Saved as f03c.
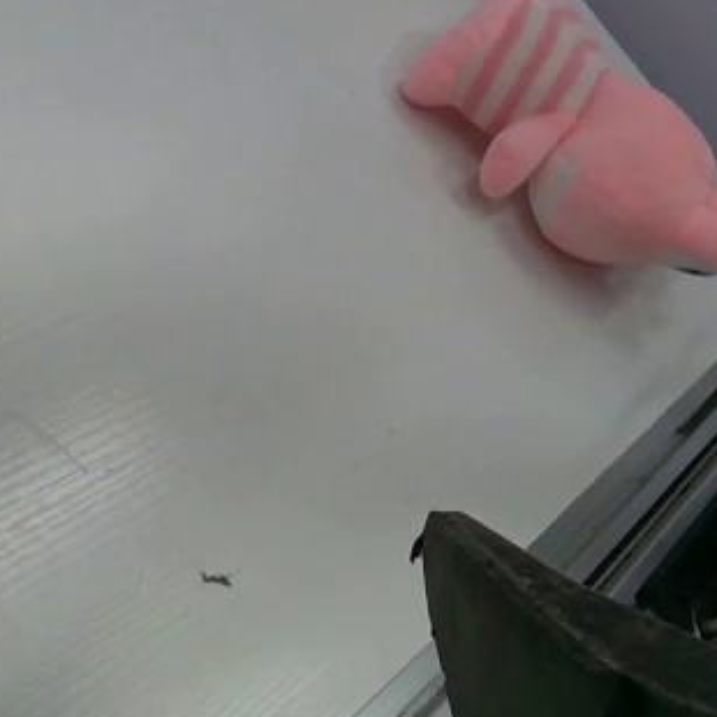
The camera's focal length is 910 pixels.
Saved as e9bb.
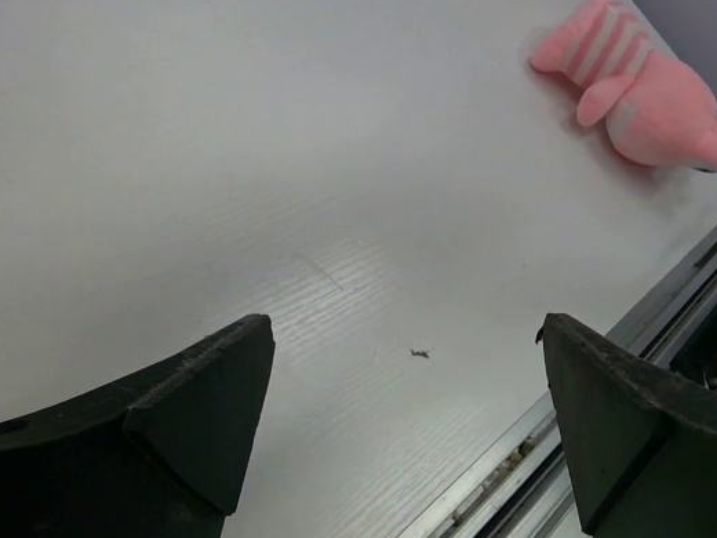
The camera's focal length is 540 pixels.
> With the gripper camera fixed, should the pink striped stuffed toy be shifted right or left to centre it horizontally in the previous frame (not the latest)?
left
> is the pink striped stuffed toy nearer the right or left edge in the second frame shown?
right
